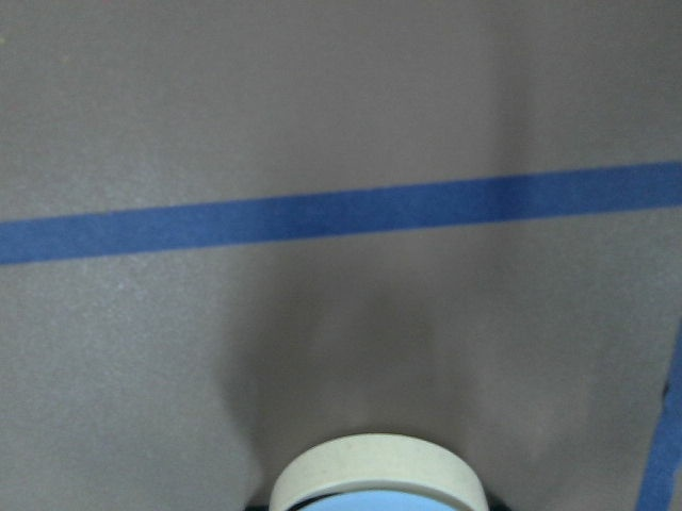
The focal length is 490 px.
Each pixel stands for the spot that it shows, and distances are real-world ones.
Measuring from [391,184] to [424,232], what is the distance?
0.014 metres

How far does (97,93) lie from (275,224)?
4.5 centimetres

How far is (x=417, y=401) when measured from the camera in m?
0.133

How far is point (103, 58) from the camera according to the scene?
0.318ft

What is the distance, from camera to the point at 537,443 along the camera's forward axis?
0.461 feet

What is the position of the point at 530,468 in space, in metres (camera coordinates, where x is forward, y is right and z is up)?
(0.145, 0.055, -0.062)

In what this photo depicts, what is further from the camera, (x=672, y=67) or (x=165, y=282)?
(x=165, y=282)

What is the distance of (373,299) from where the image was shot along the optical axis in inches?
4.68

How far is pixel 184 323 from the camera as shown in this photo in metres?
0.124

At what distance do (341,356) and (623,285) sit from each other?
0.232ft

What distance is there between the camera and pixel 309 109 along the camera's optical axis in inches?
3.96

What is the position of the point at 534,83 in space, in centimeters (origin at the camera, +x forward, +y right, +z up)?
(9.9, 3.9, 3.5)

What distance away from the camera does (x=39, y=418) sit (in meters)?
0.137

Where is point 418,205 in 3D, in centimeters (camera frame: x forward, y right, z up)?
(10.9, 1.7, 1.1)

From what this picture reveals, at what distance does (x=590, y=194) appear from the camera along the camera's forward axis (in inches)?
4.29

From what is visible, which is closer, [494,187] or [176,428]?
[494,187]

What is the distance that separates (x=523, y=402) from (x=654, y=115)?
77mm

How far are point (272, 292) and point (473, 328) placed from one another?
5.0cm

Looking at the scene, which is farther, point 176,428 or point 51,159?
point 176,428

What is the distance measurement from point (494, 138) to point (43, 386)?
13.0 centimetres

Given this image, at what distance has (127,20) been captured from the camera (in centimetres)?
9.4
